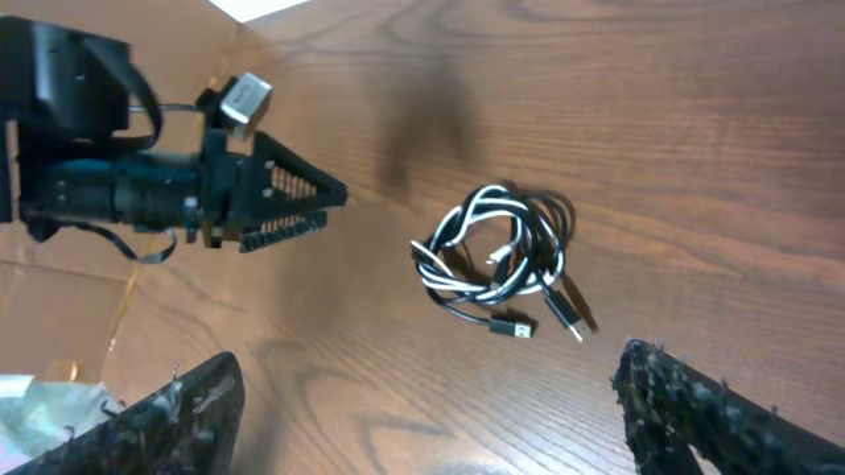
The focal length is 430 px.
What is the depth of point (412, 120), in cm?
50.0
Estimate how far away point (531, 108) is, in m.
0.404
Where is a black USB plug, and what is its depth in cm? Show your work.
Location: (559, 304)
Edges: (549, 293), (584, 334)
Apparent size = √((584 − 549)² + (334 − 293)²) = 54 px
Real size ≈ 3.9 cm
Depth = focal length × real size ÷ apparent size = 430 × 3.9 ÷ 54 = 31.1 cm
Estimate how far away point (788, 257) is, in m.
0.260
